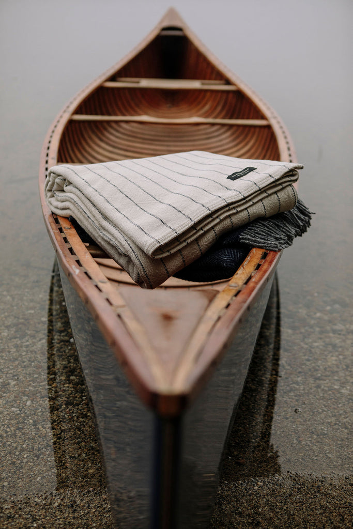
**Question:** At what distance from the camera does the pinstripe blanket at pixel 168,205 appear?
**Answer:** 173 cm

**Question:** Can you estimate how long the pinstripe blanket at pixel 168,205 is?
**Answer:** 58 cm

